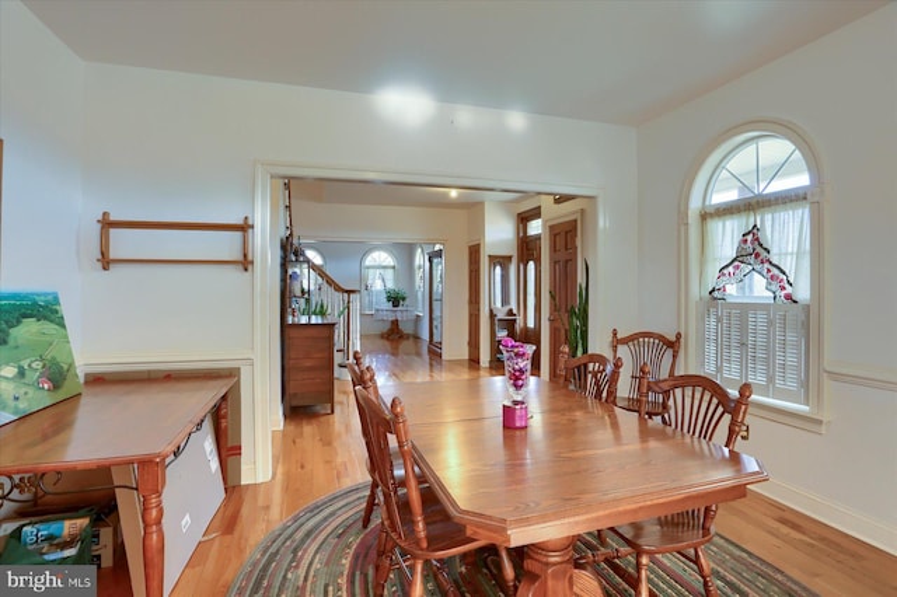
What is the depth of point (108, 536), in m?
2.020
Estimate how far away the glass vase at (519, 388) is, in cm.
169.3
